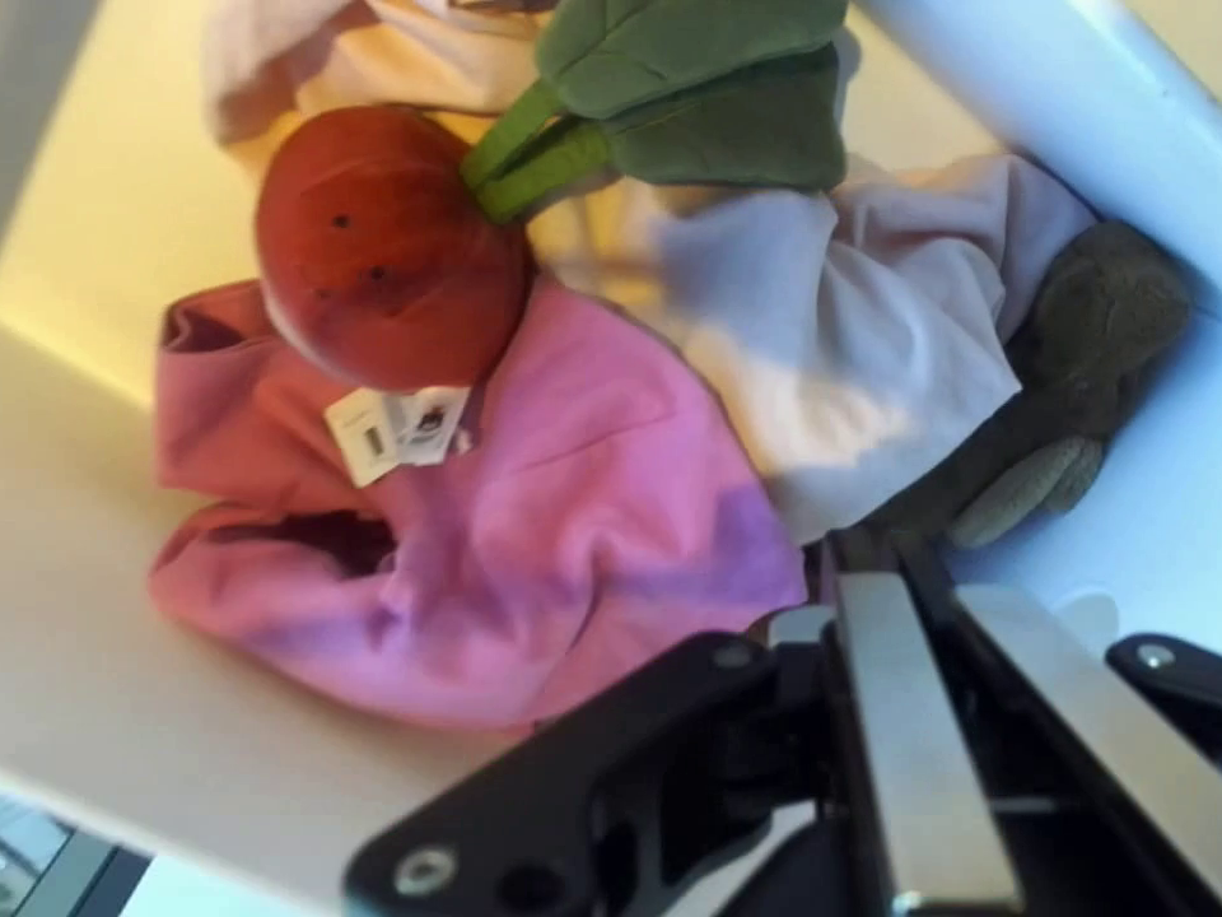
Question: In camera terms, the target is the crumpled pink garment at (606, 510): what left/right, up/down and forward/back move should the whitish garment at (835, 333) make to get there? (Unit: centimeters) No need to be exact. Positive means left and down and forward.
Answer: 7, 5, 0

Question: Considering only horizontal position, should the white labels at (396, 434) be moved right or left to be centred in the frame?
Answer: right

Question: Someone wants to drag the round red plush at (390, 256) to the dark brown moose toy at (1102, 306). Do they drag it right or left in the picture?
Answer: right

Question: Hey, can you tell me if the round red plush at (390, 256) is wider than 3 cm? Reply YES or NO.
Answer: YES

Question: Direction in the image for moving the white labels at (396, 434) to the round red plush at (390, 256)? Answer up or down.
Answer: up

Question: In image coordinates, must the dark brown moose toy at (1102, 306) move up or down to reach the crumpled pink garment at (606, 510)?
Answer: down

